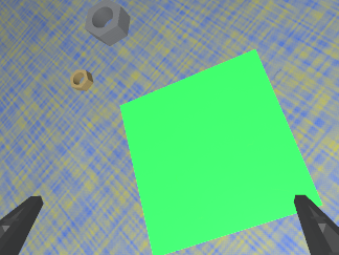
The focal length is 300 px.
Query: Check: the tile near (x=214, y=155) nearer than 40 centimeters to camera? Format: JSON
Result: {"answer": true}
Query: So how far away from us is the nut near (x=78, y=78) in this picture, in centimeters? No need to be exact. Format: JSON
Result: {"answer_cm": 21}
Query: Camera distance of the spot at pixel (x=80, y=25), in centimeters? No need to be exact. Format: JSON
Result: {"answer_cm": 23}
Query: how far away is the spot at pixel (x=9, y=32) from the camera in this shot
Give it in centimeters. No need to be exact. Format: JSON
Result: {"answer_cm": 25}
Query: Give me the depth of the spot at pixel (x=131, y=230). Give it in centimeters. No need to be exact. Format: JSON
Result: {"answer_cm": 18}
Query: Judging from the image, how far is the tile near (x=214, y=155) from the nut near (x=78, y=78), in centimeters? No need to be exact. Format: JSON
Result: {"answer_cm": 11}
